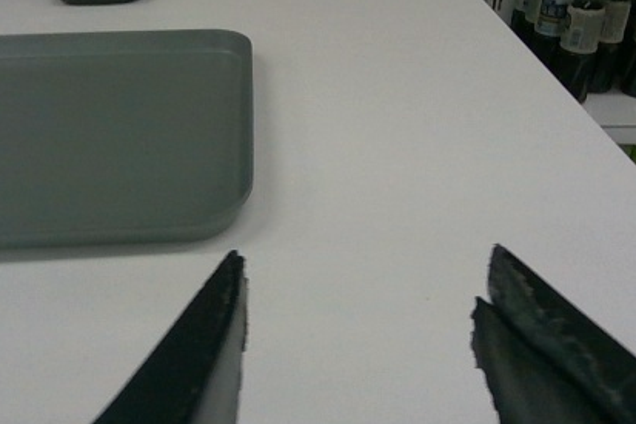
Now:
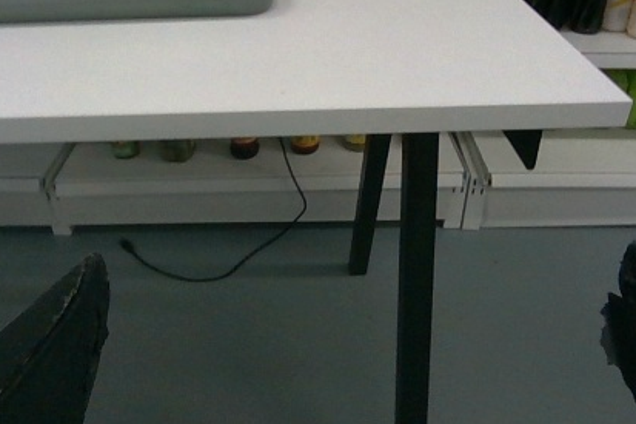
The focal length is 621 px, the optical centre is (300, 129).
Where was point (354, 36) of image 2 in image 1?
[387, 303]
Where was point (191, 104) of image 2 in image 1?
out of view
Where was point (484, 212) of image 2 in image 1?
hidden
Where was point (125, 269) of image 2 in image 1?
hidden
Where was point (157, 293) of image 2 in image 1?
out of view
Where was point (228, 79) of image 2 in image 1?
out of view
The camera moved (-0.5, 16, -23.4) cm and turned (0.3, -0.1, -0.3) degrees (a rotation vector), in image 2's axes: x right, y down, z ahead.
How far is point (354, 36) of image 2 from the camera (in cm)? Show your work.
Match in image 1: (387, 303)
Lens distortion: small
With the camera's turn undone = (387, 303) rotated by (-0.3, 0.1, 0.3) degrees = (387, 307)
Parallax in y = 307 − 36 = 271 px
Pixels from centre = 307 − 129 = 178 px
Depth = (focal length × move down − pixels from centre × move ahead) ÷ parallax = (621 × 16 − 178 × (-23.4)) ÷ 271 = (9936 − (-4165.2)) ÷ 271 = 14101.2 ÷ 271 = 52.0 cm
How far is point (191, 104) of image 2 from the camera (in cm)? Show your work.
Match in image 1: out of view, so can't triangulate
Estimated depth ≈ 41.2 cm
